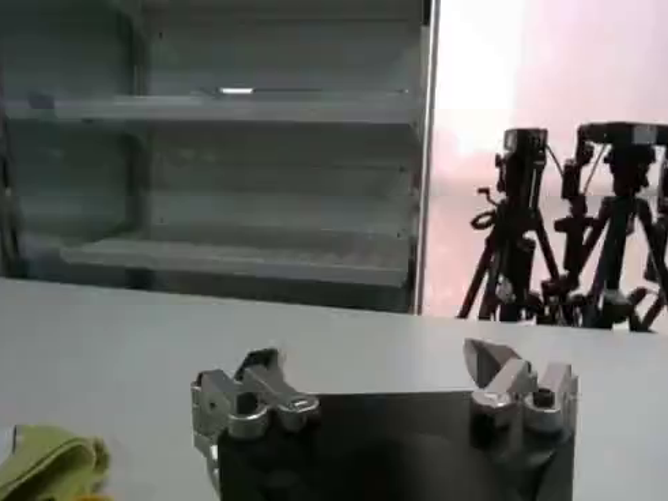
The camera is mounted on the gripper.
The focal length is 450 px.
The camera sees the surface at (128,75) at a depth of 1.45 meters.
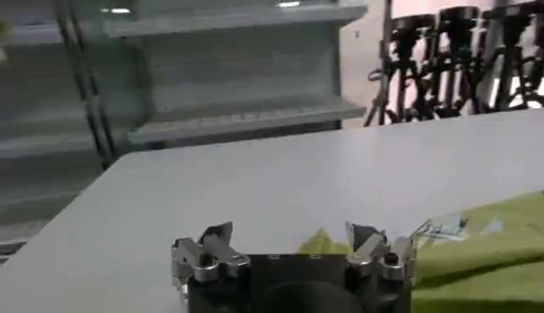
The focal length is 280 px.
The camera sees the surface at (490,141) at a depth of 0.51 meters.
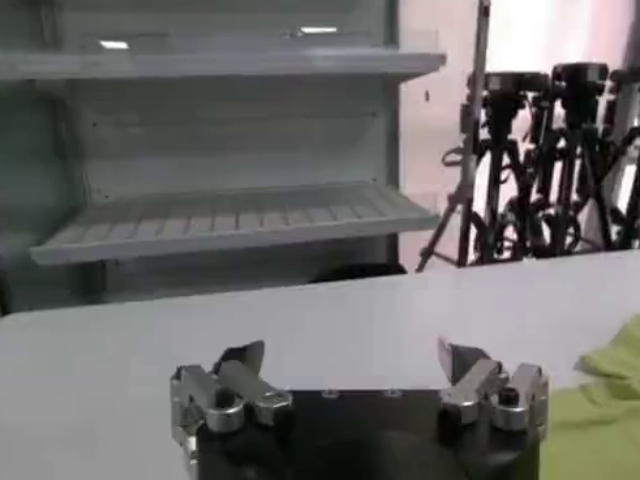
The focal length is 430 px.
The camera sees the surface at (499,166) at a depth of 1.17 meters.
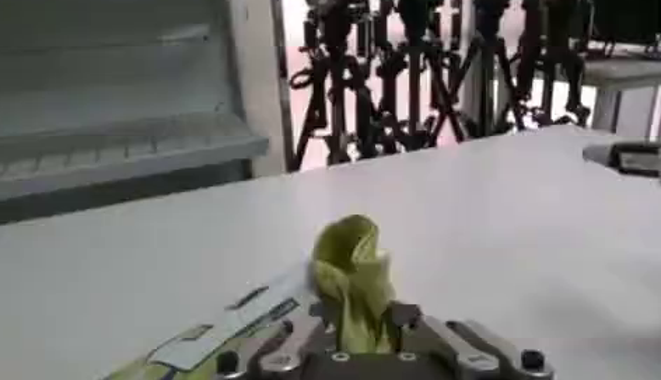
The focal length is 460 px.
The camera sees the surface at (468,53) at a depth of 1.47 meters.
